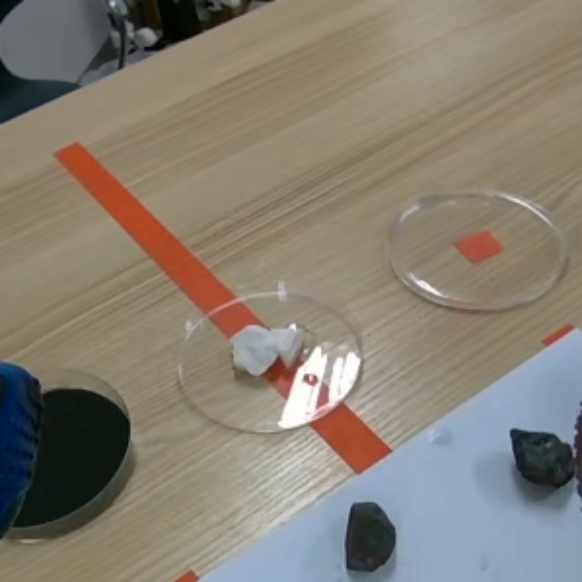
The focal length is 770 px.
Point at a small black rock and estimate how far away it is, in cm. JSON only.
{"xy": [542, 458], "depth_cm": 30.8}
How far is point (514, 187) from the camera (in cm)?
43.7
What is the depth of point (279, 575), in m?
0.309
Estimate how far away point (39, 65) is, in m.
1.775
